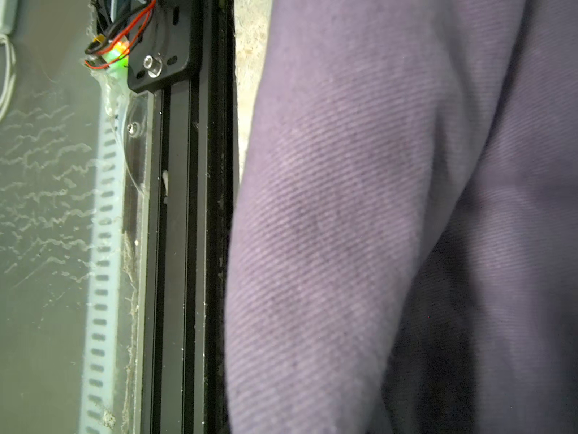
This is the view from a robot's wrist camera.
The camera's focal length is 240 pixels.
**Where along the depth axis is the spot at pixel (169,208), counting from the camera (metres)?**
0.177 m.

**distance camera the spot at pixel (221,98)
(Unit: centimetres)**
17.4 cm.

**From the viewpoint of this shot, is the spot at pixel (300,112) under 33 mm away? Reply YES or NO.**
NO.

